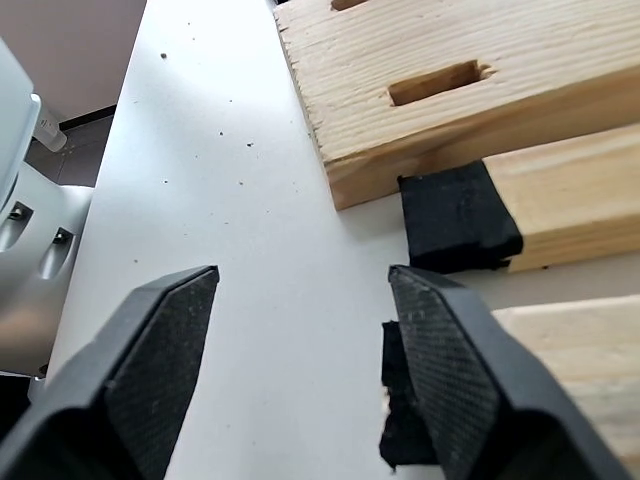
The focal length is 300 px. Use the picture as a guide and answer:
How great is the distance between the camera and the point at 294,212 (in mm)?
132

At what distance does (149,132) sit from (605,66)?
215 millimetres

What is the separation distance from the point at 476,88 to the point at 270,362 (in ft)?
0.392

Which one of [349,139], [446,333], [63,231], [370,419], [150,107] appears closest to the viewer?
[446,333]

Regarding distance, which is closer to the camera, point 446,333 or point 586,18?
point 446,333

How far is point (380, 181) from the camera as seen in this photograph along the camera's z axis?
4.55 inches

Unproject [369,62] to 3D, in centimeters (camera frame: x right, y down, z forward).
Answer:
(2.3, -8.3, 12.9)

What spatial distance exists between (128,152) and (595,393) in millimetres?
225

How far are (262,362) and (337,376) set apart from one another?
26 millimetres

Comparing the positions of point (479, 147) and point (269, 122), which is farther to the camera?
point (269, 122)

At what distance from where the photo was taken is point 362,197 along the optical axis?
12.1 cm

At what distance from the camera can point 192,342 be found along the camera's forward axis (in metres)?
0.081

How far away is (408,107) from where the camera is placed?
0.111 m

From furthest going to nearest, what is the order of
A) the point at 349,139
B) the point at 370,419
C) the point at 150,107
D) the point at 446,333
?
1. the point at 150,107
2. the point at 349,139
3. the point at 370,419
4. the point at 446,333

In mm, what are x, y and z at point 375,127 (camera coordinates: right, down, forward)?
(22, -47, 110)

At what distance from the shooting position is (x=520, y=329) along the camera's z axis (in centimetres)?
7.6

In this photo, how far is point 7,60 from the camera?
0.124 metres

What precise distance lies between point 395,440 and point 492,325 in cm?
4.4

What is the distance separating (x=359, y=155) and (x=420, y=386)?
0.249 feet

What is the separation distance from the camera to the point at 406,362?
9.1 cm

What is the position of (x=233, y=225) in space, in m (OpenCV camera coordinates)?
(-0.037, -0.014, 0.137)

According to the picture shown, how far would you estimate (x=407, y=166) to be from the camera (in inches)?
4.41
